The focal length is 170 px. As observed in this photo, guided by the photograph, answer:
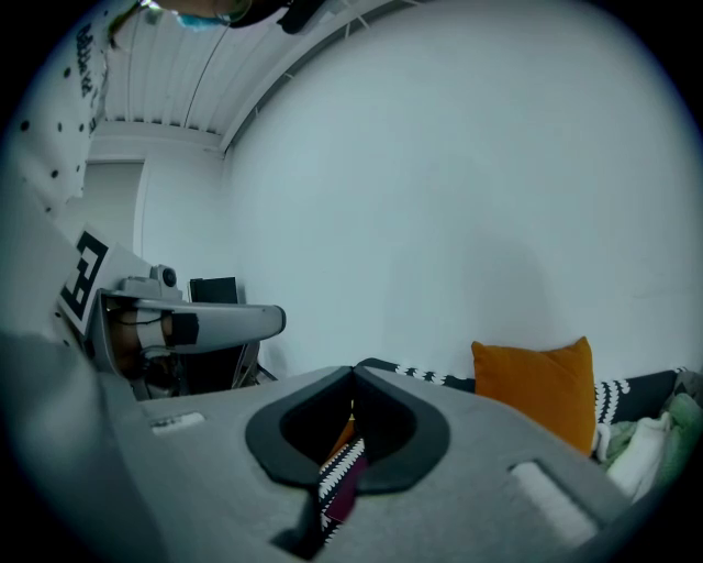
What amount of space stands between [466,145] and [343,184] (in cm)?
48.8

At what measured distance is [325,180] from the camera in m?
0.71

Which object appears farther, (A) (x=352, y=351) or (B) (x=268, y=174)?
(B) (x=268, y=174)

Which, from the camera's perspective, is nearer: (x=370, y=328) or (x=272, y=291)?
(x=370, y=328)

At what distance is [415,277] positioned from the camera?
0.53 m

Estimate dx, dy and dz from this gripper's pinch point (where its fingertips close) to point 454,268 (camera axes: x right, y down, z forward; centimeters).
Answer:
(31.3, -9.7, 34.6)

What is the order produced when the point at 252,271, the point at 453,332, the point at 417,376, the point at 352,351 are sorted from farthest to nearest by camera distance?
the point at 252,271
the point at 352,351
the point at 417,376
the point at 453,332

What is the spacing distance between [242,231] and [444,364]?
5.888 feet

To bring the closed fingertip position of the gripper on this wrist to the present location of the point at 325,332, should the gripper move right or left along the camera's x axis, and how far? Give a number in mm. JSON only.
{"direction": "left", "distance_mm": 129}

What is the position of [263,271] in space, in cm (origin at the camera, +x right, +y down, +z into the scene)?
(-67.2, -9.3, 116.4)

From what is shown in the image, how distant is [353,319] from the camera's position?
27.79 inches

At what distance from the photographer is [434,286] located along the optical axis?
49.5cm

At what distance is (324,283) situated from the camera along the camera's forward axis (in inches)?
30.87

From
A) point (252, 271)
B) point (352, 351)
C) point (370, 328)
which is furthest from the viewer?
point (252, 271)

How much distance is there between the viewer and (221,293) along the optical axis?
1276mm

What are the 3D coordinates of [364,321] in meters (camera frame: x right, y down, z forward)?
(0.049, 0.158, 0.673)

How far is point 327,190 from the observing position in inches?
27.96

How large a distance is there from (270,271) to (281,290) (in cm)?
18.4

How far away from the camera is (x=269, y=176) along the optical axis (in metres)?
1.01

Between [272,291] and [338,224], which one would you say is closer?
[338,224]

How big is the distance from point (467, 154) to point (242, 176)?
185.9cm

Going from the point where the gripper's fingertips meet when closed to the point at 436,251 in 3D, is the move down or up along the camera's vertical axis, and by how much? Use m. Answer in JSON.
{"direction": "up", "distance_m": 0.153}

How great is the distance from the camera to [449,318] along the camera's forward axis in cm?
47.3

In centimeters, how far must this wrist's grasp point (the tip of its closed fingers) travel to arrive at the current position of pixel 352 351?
67.9

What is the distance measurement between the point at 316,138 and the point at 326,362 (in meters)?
1.22

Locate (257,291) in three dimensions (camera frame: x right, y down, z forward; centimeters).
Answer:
(-78.9, 7.1, 127.6)

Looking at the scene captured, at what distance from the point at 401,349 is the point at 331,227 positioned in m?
0.59
